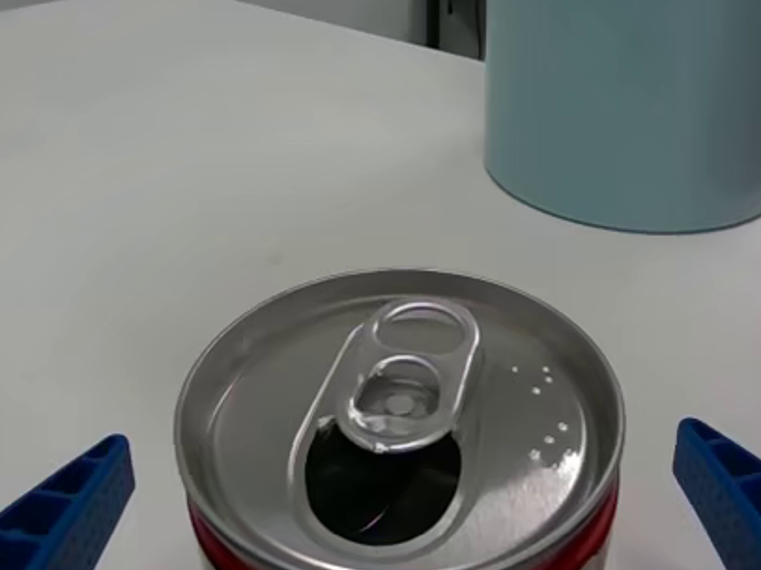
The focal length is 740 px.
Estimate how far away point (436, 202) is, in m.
0.35
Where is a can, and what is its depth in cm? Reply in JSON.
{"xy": [402, 541], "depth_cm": 7.8}
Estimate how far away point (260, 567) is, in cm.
7.4
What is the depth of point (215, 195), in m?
0.36
